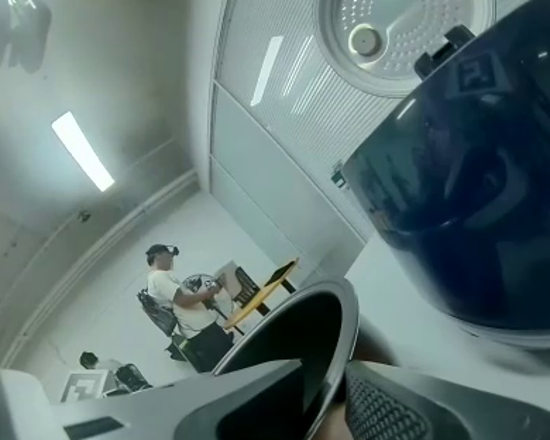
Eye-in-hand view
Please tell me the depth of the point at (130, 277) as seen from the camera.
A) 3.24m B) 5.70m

A)

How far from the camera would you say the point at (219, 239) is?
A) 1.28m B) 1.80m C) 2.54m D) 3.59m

D)

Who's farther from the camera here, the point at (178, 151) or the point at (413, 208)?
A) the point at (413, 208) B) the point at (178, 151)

B)

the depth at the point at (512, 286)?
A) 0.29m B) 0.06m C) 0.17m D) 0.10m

B)

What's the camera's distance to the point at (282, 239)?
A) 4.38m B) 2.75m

B)

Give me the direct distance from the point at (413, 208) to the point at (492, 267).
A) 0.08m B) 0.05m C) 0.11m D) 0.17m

B)

